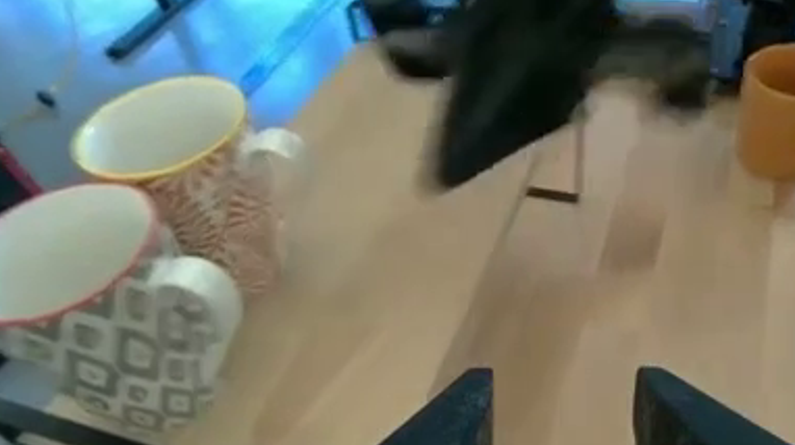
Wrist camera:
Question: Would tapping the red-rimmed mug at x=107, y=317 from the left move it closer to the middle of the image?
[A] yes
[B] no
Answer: A

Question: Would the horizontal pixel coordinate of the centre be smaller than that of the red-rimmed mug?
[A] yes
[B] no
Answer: B

